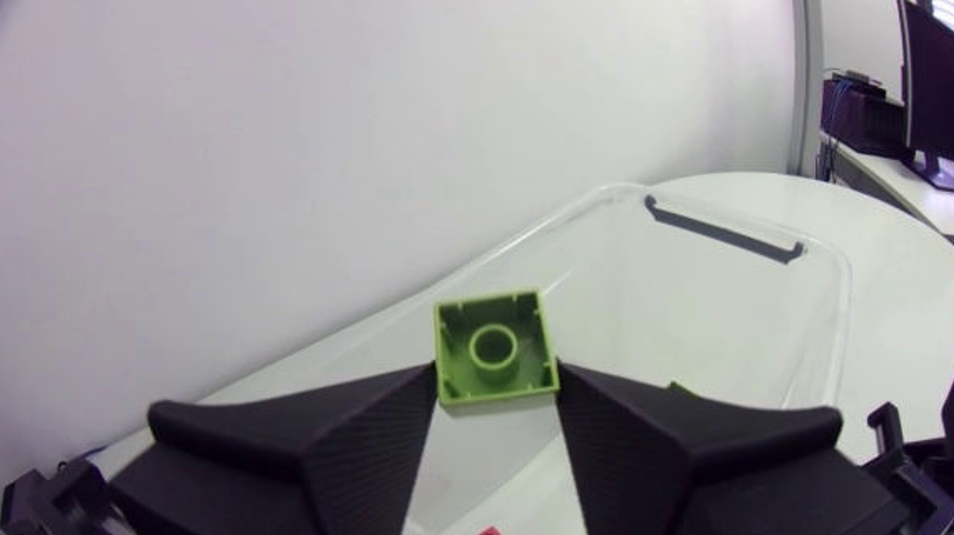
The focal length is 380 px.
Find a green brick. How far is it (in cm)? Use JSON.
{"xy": [494, 350], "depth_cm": 11.1}
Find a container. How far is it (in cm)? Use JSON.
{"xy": [694, 292], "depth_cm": 25.2}
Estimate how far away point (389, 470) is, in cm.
6.6
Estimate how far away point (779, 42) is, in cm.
81.6
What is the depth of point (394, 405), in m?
0.071
